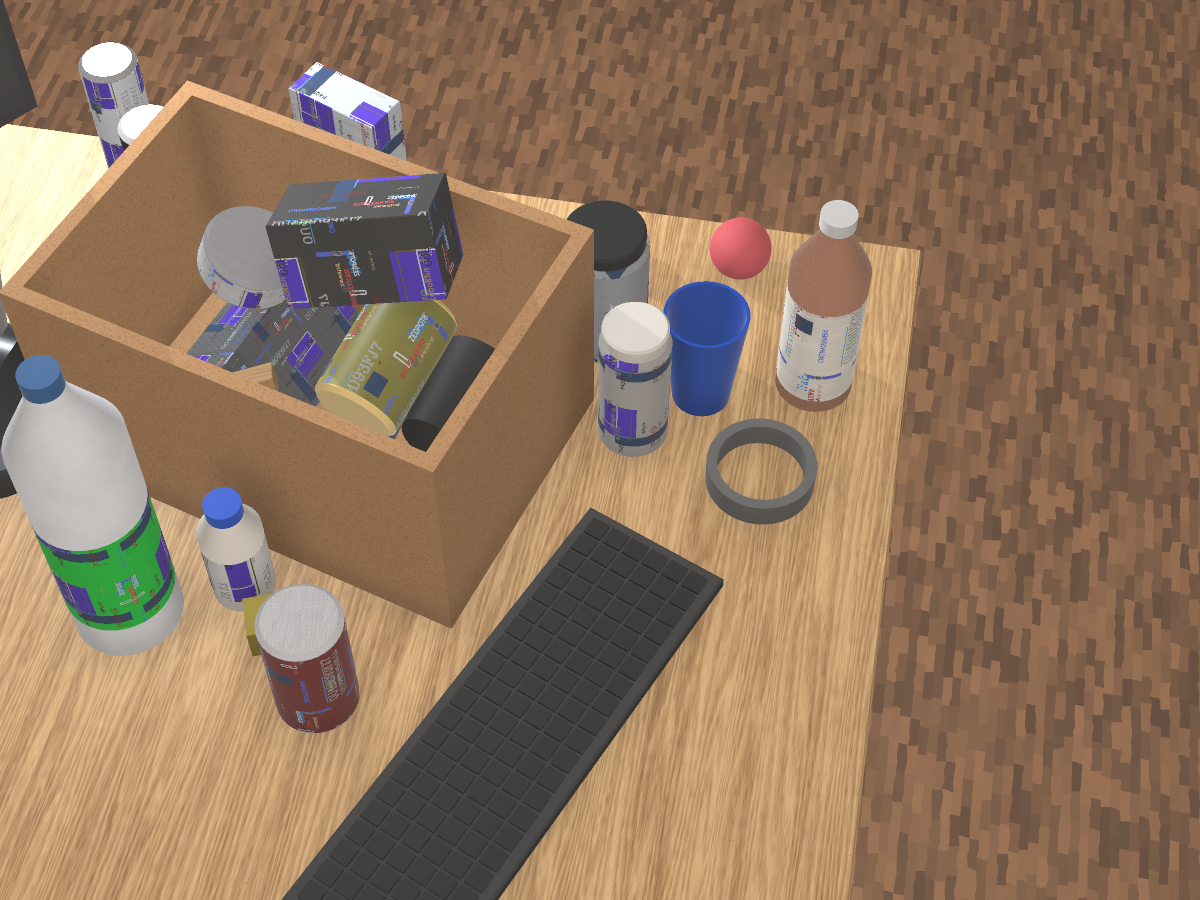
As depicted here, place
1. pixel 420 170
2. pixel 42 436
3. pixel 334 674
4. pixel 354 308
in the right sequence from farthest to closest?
1. pixel 354 308
2. pixel 420 170
3. pixel 334 674
4. pixel 42 436

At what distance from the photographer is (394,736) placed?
4.781 ft

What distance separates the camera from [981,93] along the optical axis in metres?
3.22

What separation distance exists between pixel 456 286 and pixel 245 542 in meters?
0.29

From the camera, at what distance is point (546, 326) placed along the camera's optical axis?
1452mm

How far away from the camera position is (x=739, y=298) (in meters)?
1.58

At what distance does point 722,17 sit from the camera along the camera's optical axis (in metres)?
3.33

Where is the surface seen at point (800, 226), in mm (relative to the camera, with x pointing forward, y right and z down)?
(3041, 326, -363)

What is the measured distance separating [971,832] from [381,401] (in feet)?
4.18

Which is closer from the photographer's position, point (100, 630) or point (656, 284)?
point (100, 630)

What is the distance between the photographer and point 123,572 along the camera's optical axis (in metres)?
1.41

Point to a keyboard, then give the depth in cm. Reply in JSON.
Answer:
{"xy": [518, 725], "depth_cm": 144.8}

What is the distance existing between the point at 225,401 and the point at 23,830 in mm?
358

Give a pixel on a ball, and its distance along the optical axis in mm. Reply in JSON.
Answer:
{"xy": [740, 248], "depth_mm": 1689}

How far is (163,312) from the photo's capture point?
1648 mm

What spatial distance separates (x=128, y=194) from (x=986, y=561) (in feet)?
4.98

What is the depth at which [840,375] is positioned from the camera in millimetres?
1609

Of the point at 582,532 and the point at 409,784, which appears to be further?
the point at 582,532

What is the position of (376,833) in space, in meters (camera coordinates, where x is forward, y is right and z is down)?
(1.391, -0.166, 0.285)
